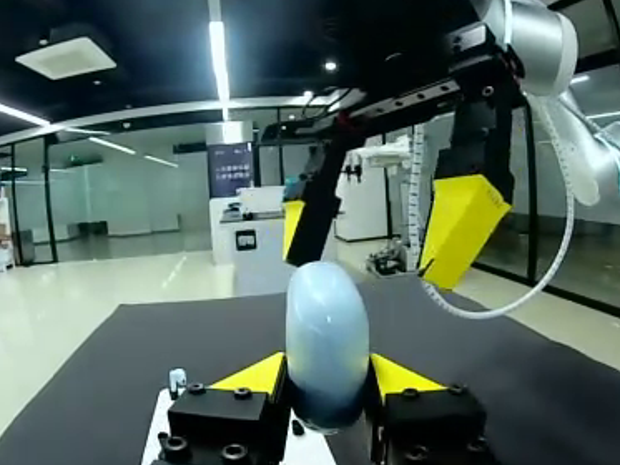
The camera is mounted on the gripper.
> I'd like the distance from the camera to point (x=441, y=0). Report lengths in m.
0.147 metres
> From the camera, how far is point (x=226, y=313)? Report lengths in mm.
622 millimetres
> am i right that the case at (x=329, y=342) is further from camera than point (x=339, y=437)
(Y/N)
N
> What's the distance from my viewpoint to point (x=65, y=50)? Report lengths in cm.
255.8 centimetres
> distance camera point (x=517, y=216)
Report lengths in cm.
266.9 centimetres
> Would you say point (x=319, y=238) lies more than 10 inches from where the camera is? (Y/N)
N
